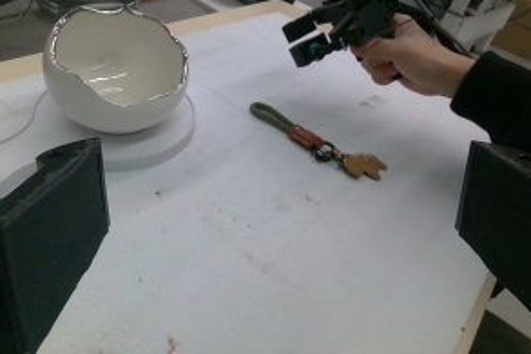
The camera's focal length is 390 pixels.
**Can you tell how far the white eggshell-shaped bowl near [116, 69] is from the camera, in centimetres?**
42.4 centimetres.

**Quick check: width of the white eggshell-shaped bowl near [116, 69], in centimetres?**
12.9 centimetres.

